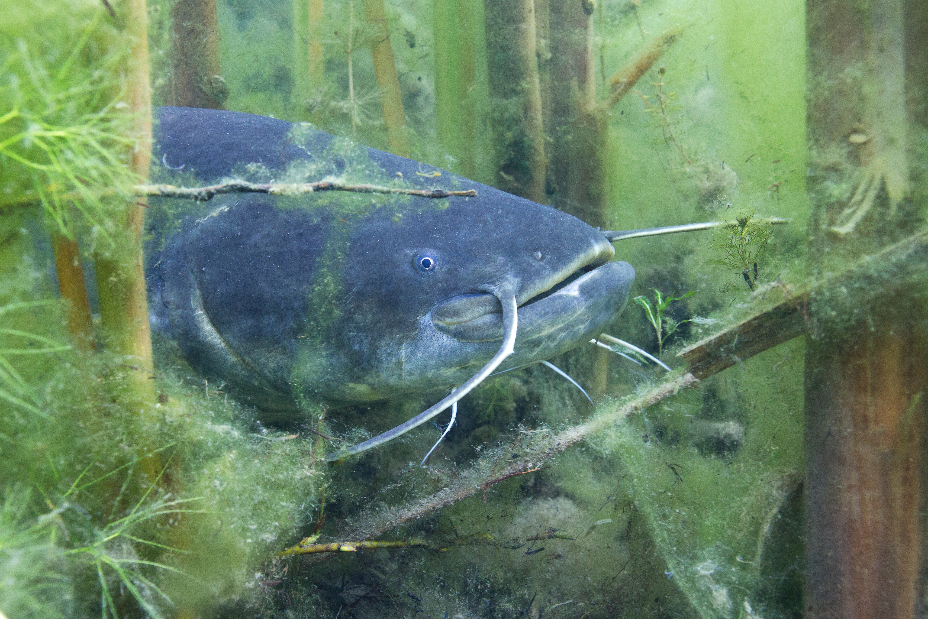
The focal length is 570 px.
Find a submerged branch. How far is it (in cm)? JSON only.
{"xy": [513, 468], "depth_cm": 36.1}
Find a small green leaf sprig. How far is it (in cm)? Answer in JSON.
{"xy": [658, 315], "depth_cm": 41.6}
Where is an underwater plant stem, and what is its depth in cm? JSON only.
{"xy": [421, 542], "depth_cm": 36.8}
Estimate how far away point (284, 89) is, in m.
0.559
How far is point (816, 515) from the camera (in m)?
0.299
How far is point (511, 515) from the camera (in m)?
0.410
